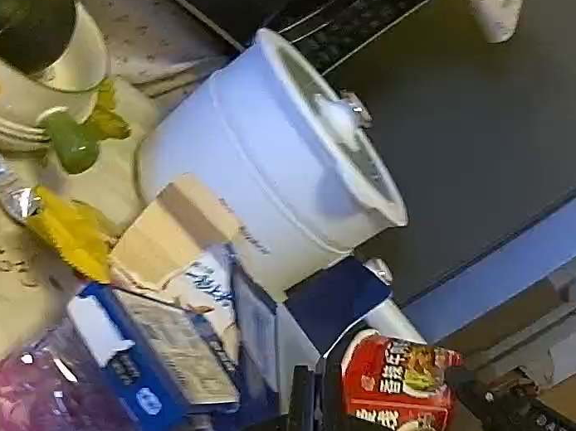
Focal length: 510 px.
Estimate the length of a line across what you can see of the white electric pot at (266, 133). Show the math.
Real size: about 20.1 cm
Edge pixels: (194, 92), (351, 249)
Size in the image = sqrt((351 - 194)^2 + (249 - 92)^2) = 222 px
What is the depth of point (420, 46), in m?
0.75
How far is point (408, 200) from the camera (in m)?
0.70
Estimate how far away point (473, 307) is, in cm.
62.0
